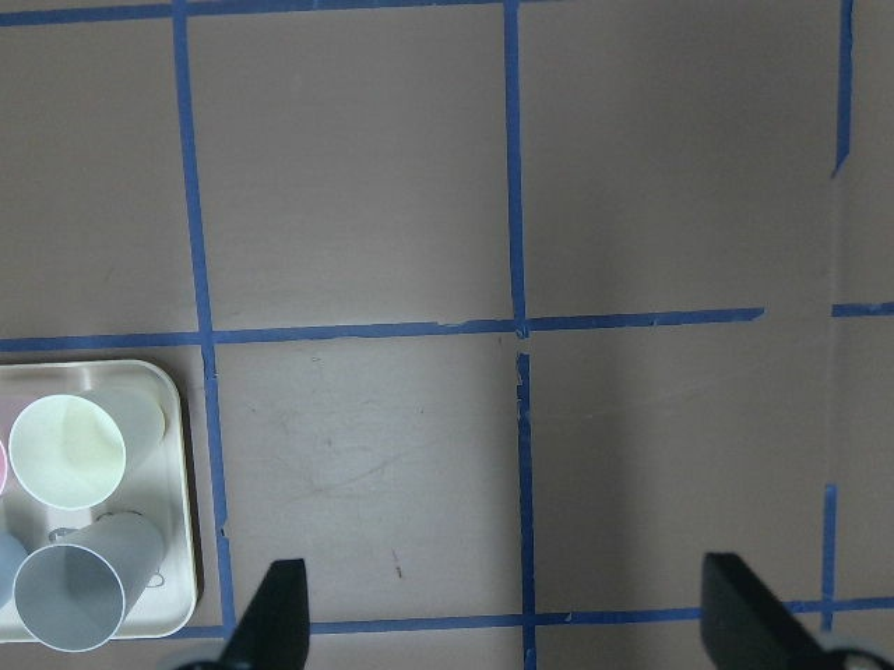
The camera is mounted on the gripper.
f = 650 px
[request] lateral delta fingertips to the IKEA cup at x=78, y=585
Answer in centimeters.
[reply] left 27.8
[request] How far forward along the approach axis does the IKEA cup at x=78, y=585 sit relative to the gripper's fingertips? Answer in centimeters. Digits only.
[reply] 28.5
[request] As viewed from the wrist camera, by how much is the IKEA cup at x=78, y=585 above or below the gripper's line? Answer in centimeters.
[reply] down 15.1
